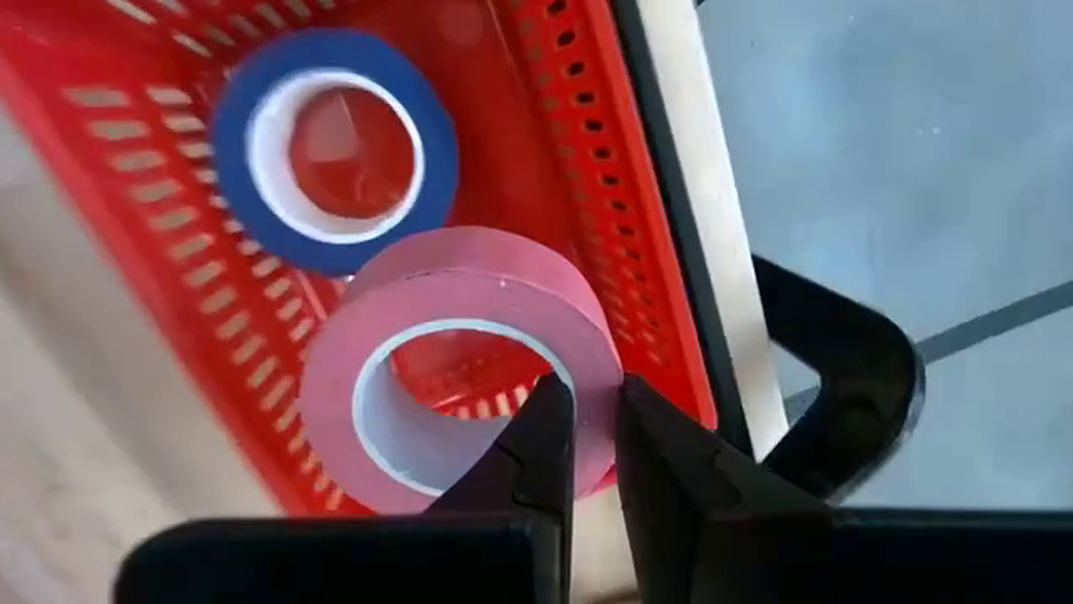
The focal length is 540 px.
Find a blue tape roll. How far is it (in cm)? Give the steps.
Position in the image: (332, 51)
Edges: (229, 202), (435, 93)
Size in the image = √((435 − 229)² + (202 − 93)²) = 233 px
True size ≈ 6.1 cm
Depth = focal length × true size ÷ size in the image = 540 × 6.1 ÷ 233 = 14.1 cm
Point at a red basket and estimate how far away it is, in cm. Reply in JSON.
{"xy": [113, 64], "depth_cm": 11.8}
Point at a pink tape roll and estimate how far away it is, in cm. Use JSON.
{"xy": [463, 277], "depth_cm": 8.7}
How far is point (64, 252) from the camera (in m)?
0.15
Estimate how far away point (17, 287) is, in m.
0.16
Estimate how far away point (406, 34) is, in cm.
15.1
